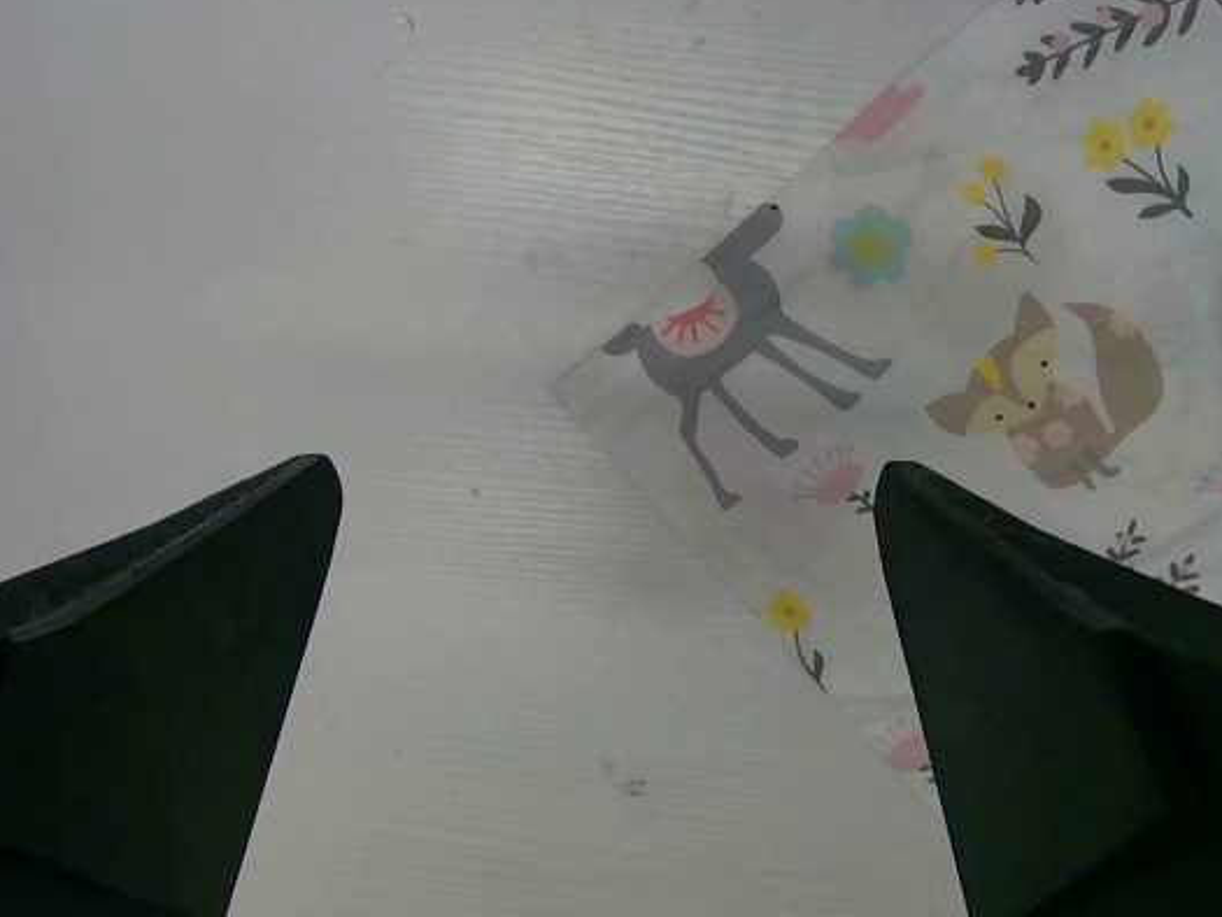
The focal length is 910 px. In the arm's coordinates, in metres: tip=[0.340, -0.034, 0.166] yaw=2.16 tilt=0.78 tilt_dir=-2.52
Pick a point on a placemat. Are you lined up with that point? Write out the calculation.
Placemat: at (1029, 287)
Where the gripper would land, going straight down: (637, 378)
Error right in the picture ≈ 0.123 m
Error up in the picture ≈ 0.031 m
Picture right, in the arm's axes = (cos(yaw), sin(yaw)) = (cos(2.16), sin(2.16)) = (-0.556, 0.831)
Picture up, in the arm's axes = (-sin(yaw), cos(yaw)) = (-0.831, -0.556)
Move = error right * picture right + error up * picture up = 0.123 * (-0.556, 0.831) + 0.031 * (-0.831, -0.556) = (-0.094, 0.085) m
New position = tip + move = (0.340, -0.034) + (-0.094, 0.085) = (0.246, 0.051) m
Length of the move = sqrt((-0.094)^2 + 0.085^2) = 0.127 m
Lined up (within 0.02 m)? 0.127 >= 0.02, so no
